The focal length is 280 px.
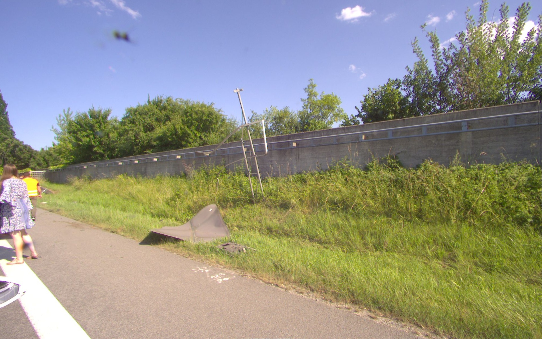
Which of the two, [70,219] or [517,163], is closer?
[517,163]

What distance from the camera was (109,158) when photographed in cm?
2464

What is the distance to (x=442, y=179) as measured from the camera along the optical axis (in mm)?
6276

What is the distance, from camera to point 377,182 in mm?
7125

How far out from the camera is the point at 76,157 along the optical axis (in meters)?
31.1

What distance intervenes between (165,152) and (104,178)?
9.82m

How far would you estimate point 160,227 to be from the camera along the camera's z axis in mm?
8836

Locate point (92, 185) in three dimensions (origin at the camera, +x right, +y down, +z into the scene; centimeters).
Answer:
(-1299, 76, 2009)

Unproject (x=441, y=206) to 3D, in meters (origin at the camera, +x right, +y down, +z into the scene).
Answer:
(3.68, 0.66, 5.98)

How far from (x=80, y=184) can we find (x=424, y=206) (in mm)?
24925

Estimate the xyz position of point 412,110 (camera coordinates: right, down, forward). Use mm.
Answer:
(4613, -2004, 9077)

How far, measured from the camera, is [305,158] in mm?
9706

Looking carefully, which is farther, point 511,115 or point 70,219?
point 70,219

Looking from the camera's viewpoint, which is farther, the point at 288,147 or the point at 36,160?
the point at 36,160

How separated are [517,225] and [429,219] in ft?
4.65

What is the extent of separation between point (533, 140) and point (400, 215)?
3115mm

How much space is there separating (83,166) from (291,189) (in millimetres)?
24569

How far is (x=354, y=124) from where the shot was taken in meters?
10.2

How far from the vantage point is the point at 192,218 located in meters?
9.04

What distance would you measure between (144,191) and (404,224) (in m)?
12.1

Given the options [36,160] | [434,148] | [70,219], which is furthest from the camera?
[36,160]

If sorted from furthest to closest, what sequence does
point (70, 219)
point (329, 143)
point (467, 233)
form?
1. point (70, 219)
2. point (329, 143)
3. point (467, 233)

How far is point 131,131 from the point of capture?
61.6ft
